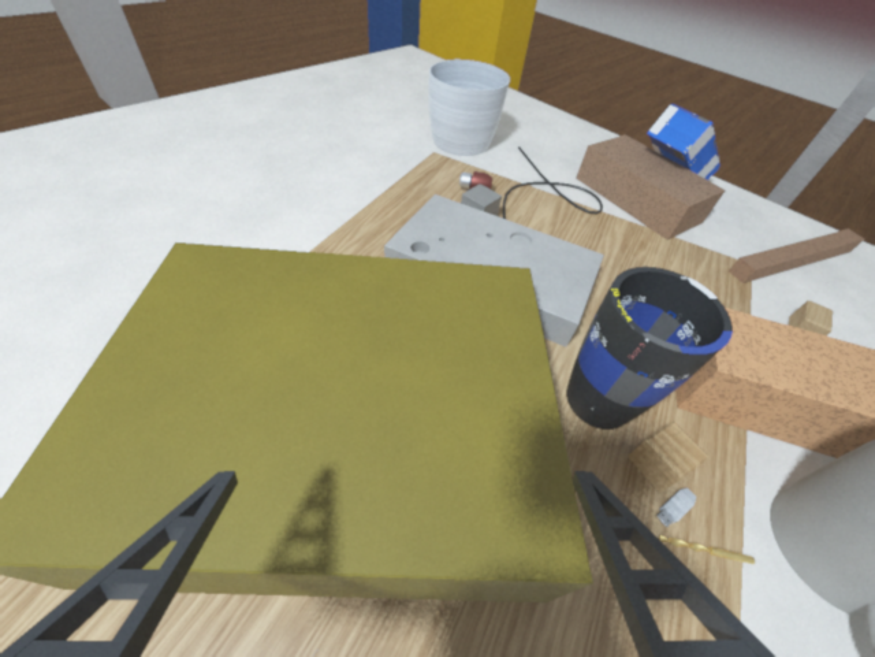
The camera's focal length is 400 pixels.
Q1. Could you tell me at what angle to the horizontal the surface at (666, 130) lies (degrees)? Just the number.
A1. 53

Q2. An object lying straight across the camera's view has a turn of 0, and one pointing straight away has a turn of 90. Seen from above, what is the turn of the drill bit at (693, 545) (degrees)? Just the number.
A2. 11

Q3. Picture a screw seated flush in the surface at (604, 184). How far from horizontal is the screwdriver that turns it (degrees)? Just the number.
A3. 0

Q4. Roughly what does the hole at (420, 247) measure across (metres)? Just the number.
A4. 0.017

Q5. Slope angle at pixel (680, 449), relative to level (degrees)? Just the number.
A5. 0

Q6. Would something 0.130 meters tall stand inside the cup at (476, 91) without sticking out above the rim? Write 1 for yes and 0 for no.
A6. 0

